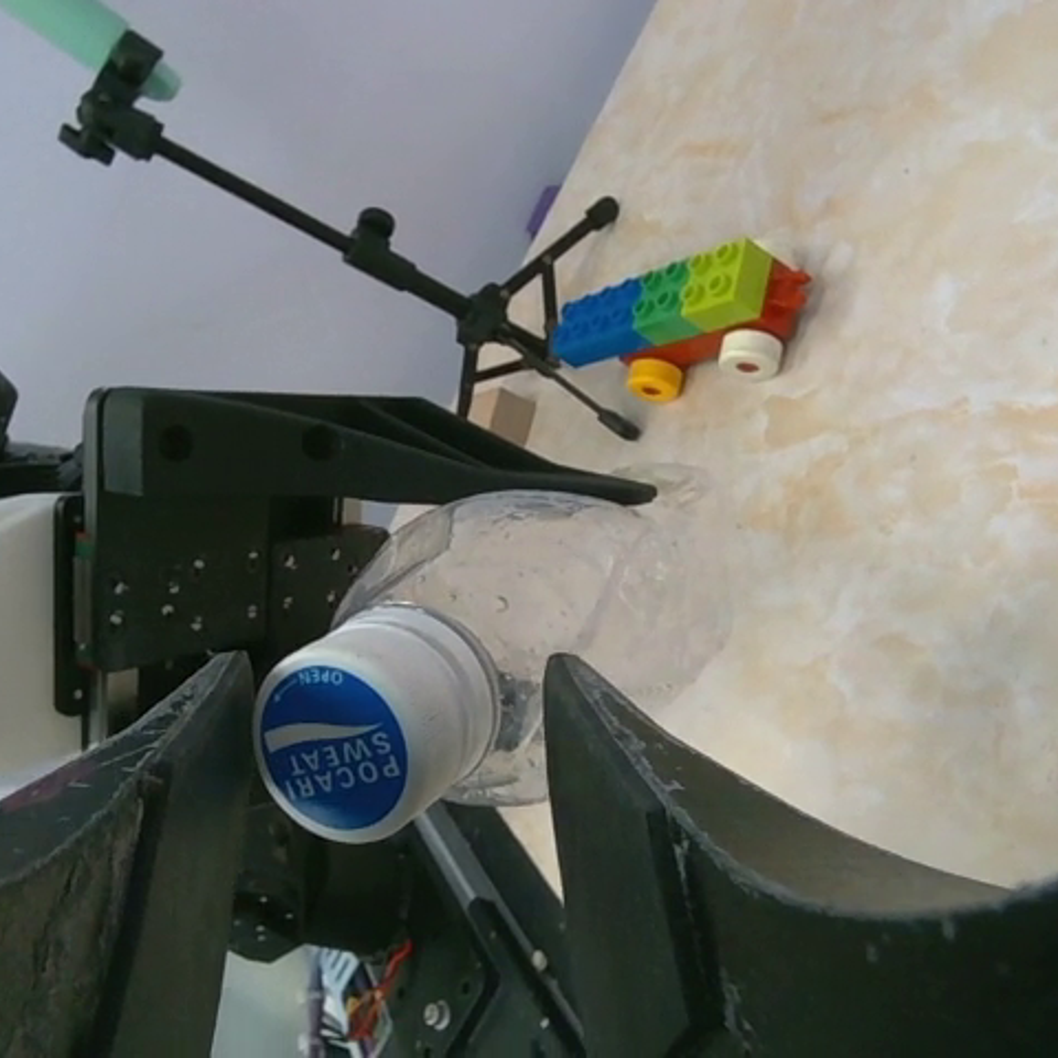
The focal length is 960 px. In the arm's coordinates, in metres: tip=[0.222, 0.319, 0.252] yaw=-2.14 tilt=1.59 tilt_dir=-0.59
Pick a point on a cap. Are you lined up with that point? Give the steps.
Cap: pixel (375, 704)
Spot straight below the gripper: (478, 698)
Error right in the image ~ 0.006 m, ignoring height (the point only appears left of the landing spot because of the viewpoint)
Error up in the image ~ -0.014 m
Image right, in the arm's axes = (cos(yaw), sin(yaw)) = (cos(-2.14), sin(-2.14)) = (-0.539, -0.842)
Image up, in the arm's axes = (-sin(yaw), cos(yaw)) = (0.842, -0.539)
Move = error right * image right + error up * image up = 0.006 * (-0.539, -0.842) + (-0.014) * (0.842, -0.539) = (-0.015, 0.002) m
Goal = tip + move = (0.222, 0.319) + (-0.015, 0.002) = (0.207, 0.321) m
Distance to move = sqrt((-0.015)**2 + 0.002**2) = 0.015 m
Lined up (within 0.02 m)? 0.015 < 0.02, so yes
